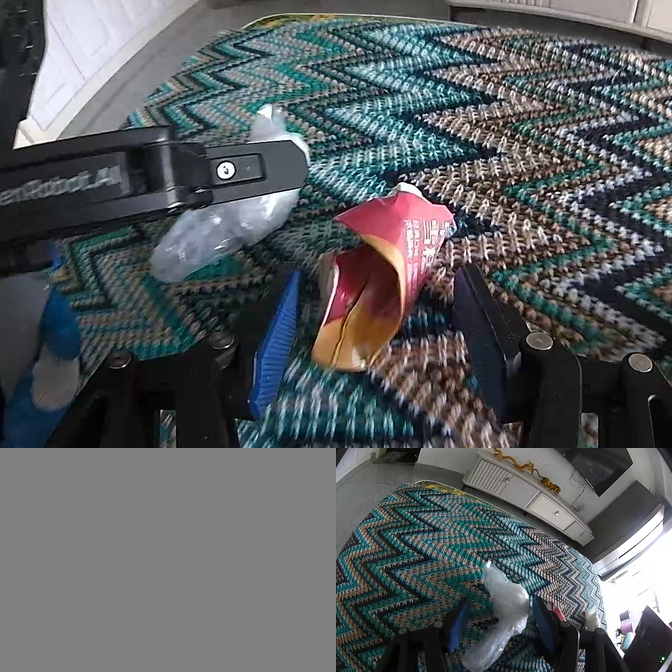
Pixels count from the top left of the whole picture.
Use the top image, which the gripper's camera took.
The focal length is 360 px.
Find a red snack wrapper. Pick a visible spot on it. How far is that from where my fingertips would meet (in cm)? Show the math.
Where the fingertips would meet: at (380, 279), depth ≈ 12.9 cm
Red snack wrapper: at (382, 279), depth ≈ 12.1 cm
Ahead = object depth − fingertip depth = 12.1 − 12.9 = -0.8 cm
Right of the fingertips ≈ 0.1 cm
Down from the fingertips ≈ -0.2 cm
Total distance = √(ahead² + right² + down²) = √((-0.8)² + 0.1² + (-0.2)²) = 0.8 cm
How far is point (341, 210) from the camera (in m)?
0.15
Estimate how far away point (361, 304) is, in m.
0.12
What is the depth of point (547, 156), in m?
0.15
